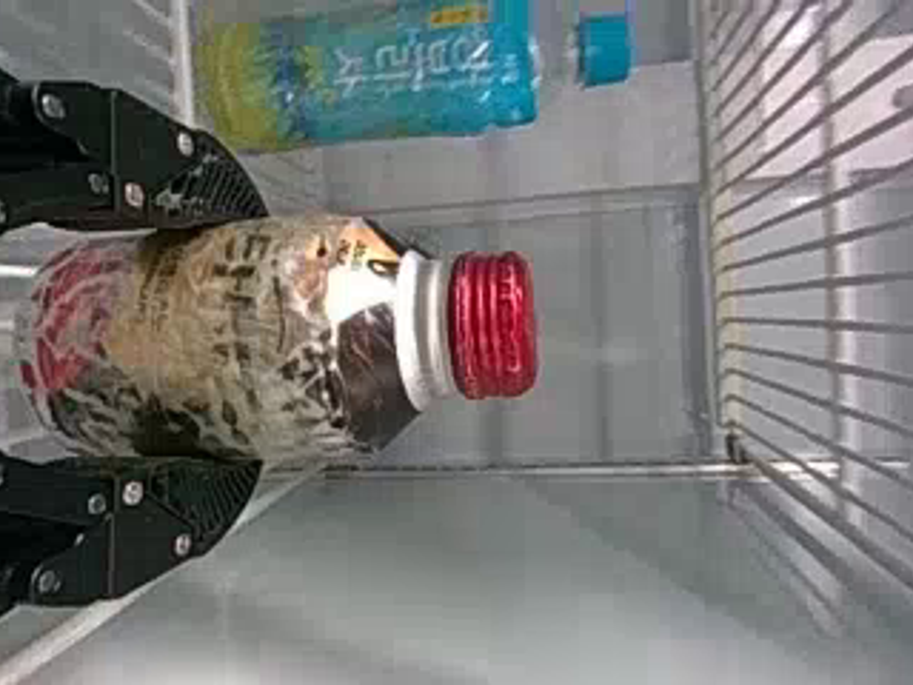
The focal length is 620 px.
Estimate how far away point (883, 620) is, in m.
0.21
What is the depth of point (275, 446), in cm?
14.5
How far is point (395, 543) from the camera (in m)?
0.30
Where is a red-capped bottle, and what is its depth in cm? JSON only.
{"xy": [263, 338], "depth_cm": 13.3}
